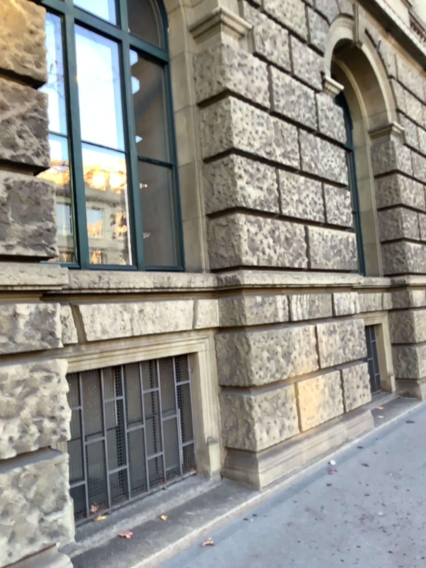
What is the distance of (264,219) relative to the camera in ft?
13.9

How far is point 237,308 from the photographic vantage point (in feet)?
13.4

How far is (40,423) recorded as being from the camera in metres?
2.45

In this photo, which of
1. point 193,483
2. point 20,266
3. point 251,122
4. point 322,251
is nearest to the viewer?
point 20,266

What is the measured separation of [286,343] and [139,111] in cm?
273

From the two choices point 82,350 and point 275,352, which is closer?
point 82,350

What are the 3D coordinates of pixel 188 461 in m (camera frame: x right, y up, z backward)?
(-0.20, -1.58, -4.01)

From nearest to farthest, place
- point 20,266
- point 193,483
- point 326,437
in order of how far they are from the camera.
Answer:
point 20,266 → point 193,483 → point 326,437

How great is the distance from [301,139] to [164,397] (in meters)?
2.94

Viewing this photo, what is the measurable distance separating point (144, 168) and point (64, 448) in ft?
10.1

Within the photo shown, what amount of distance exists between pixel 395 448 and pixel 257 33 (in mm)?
4215

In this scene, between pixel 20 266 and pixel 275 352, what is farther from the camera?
pixel 275 352

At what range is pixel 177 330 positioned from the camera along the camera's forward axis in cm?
375

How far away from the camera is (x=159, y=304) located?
3.64 metres

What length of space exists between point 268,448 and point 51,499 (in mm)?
2110

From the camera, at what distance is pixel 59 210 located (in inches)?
106

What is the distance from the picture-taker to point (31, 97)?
2592mm

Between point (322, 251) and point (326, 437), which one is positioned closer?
point (326, 437)

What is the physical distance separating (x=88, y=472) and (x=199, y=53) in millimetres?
3580

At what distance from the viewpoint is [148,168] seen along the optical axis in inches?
191

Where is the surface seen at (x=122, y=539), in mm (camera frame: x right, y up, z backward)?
(-578, -1677, -3002)

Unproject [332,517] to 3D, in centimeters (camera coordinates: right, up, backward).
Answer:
(86, -170, -333)

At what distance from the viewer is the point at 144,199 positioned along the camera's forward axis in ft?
16.0
